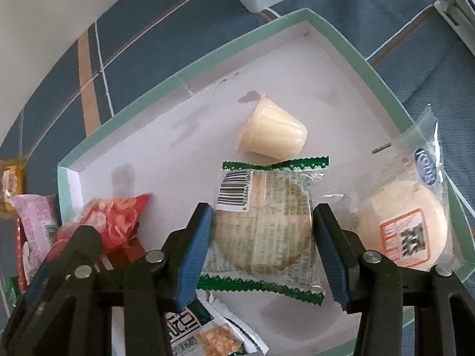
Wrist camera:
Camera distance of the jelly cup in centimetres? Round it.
16 centimeters
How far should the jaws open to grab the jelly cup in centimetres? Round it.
4 centimeters
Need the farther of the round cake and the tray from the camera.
The tray
